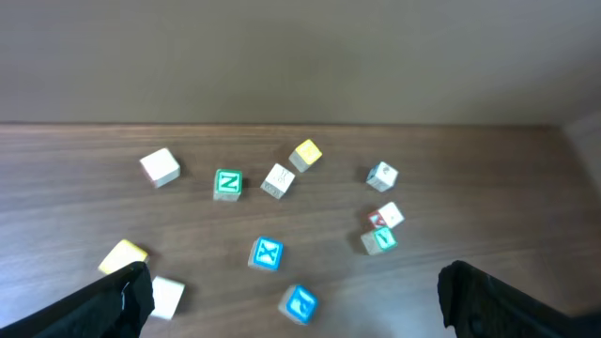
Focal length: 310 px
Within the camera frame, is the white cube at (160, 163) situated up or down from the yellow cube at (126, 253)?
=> up
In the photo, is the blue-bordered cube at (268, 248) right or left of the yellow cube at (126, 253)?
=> right
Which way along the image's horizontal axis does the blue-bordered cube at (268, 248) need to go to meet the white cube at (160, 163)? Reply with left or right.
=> left
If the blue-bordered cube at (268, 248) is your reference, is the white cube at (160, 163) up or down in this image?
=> up
